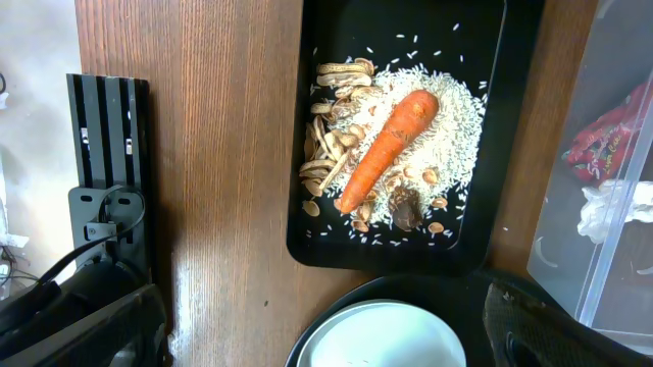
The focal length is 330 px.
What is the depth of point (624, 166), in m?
0.25
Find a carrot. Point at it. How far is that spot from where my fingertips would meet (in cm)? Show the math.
Where the fingertips would meet: pixel (324, 301), depth ≈ 9.5 cm
Carrot: pixel (415, 110), depth ≈ 29.1 cm
Forward = object depth - fingertip depth = 29.1 - 9.5 = 19.6 cm
Right of the fingertips ≈ 7.8 cm
Down from the fingertips ≈ -9.9 cm
Distance = sqrt(forward^2 + right^2 + down^2) = sqrt(19.6^2 + 7.8^2 + (-9.9)^2) = 23.3 cm
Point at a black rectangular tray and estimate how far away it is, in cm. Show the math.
Position in the image: (348, 25)
Opposite edges: (295, 123), (513, 140)
Apparent size = sqrt((513 - 295)^2 + (140 - 123)^2) = 219 px
True size ≈ 20.4 cm
Distance from the camera = focal length * true size / apparent size = 330 * 20.4 / 219 = 30.7 cm
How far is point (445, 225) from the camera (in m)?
0.34
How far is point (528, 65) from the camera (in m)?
0.29
